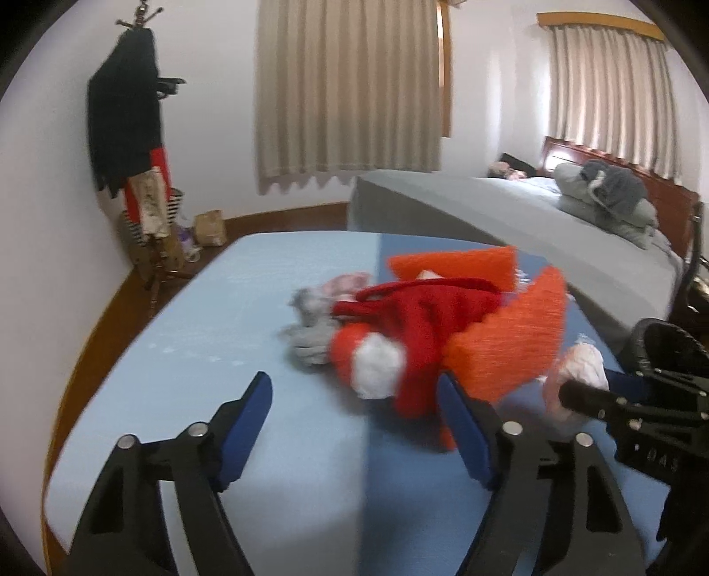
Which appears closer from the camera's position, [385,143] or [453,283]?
[453,283]

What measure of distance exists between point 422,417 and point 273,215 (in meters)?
2.06

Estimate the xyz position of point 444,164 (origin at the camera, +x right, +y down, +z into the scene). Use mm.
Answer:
(863, -1323, 2270)

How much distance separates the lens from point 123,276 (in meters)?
1.09

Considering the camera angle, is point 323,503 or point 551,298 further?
point 551,298

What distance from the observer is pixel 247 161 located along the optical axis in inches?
66.73

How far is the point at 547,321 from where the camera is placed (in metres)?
0.16

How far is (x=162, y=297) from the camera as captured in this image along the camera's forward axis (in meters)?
1.21

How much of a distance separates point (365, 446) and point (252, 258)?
338 millimetres

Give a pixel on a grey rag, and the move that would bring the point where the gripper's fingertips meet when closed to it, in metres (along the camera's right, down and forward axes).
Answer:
(309, 341), offset (-0.035, -0.004, 0.081)

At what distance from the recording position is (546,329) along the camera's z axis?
15.7 centimetres

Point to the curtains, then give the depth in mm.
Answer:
(346,89), 1574 mm

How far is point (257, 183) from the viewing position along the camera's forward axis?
5.959ft

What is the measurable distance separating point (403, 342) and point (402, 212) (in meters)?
1.16

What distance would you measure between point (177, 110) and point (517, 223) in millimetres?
2154

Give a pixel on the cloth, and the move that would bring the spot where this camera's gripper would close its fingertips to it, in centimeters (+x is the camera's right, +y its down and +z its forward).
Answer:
[421,324], offset (4.1, -2.1, 3.4)

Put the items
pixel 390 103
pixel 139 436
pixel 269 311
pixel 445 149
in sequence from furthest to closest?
1. pixel 445 149
2. pixel 390 103
3. pixel 269 311
4. pixel 139 436

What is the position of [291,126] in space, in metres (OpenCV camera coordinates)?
(-0.444, -1.242, 1.593)

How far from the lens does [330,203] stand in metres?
2.11

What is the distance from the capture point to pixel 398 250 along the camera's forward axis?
42.7 cm
